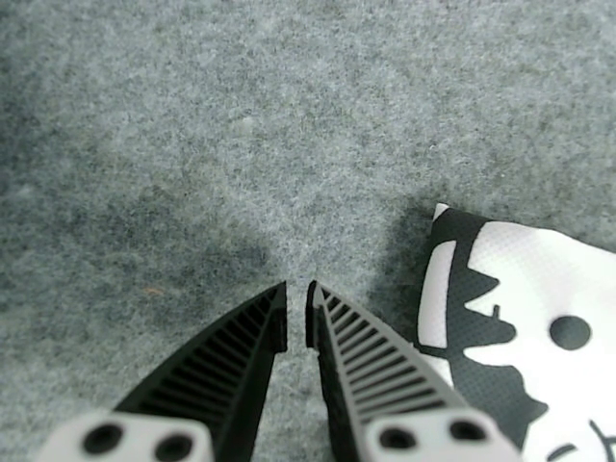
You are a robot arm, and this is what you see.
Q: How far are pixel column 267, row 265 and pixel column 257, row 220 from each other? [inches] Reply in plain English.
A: The Euclidean distance from pixel column 267, row 265 to pixel column 257, row 220 measures 0.6in.
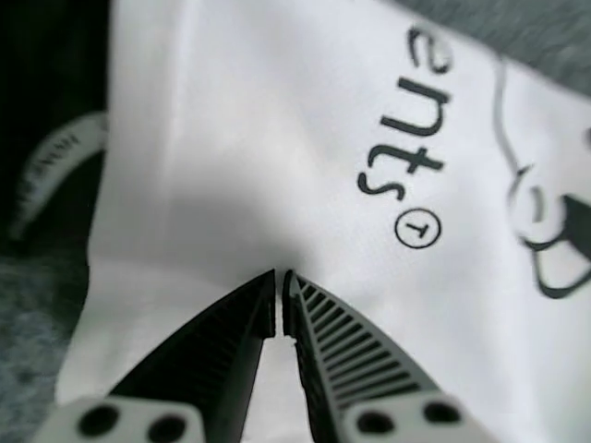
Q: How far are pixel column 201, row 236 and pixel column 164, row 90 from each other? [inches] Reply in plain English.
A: The Euclidean distance from pixel column 201, row 236 to pixel column 164, row 90 measures 1.9in.
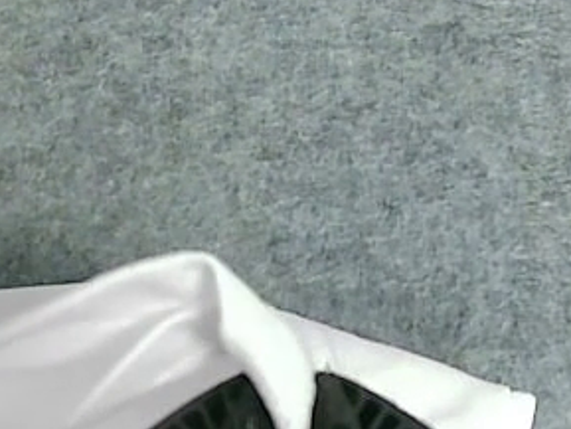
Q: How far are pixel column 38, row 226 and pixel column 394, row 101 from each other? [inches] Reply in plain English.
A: The Euclidean distance from pixel column 38, row 226 to pixel column 394, row 101 measures 3.6in.
